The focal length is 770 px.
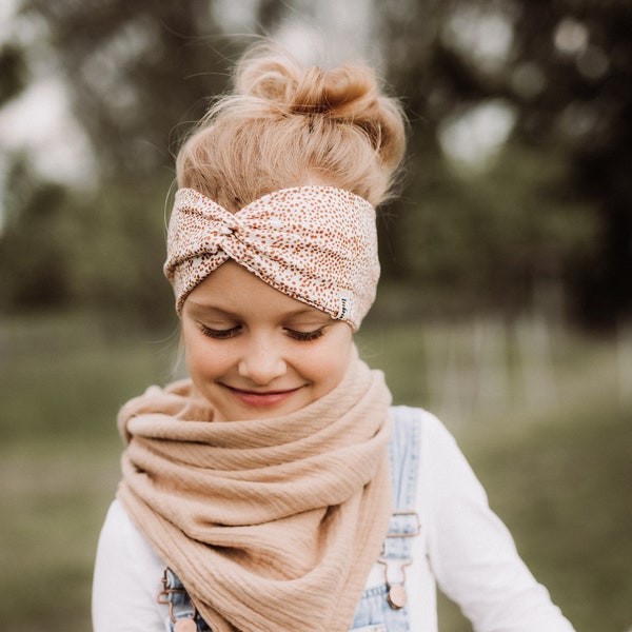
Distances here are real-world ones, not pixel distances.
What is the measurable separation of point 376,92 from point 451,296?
11175 mm

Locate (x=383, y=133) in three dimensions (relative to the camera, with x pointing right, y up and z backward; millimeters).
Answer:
(155, 416, -1763)

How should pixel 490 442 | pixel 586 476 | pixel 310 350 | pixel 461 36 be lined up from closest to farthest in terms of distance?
pixel 310 350, pixel 461 36, pixel 586 476, pixel 490 442

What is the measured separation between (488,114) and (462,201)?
1625 mm

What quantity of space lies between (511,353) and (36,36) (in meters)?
11.6

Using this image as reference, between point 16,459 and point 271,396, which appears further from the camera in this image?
point 16,459

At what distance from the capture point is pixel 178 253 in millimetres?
1533

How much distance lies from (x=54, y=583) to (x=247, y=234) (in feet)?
14.0

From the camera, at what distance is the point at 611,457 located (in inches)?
280

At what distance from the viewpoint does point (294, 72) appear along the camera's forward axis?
5.69ft

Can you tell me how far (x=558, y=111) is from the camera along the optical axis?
5.86 metres

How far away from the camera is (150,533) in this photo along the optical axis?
4.96ft

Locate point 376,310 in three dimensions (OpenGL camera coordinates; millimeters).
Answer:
(1115, 107, -14242)

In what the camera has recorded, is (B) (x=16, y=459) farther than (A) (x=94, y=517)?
Yes

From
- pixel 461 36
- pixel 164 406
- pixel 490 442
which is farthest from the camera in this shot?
pixel 490 442

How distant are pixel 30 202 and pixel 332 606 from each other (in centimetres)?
474

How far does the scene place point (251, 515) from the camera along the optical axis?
1521 millimetres

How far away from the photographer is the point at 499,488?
6219 millimetres

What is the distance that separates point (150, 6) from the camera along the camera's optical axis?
17.2 feet

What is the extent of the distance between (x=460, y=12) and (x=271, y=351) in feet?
15.3

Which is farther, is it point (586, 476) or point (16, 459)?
point (16, 459)

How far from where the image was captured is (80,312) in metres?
24.3

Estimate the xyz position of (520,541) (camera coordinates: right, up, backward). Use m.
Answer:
(1.36, -1.50, -5.12)
